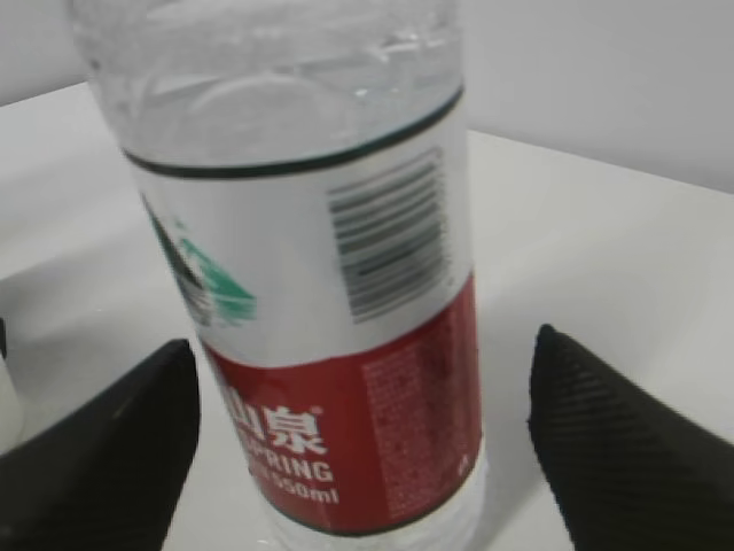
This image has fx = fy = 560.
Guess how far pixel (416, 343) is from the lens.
approximately 4.1 inches
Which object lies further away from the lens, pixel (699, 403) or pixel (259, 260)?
pixel (699, 403)
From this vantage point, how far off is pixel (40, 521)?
approximately 2.5 inches
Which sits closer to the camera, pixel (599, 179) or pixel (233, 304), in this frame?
pixel (233, 304)
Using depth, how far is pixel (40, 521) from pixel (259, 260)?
approximately 1.7 inches
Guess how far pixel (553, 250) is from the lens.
approximately 10.5 inches
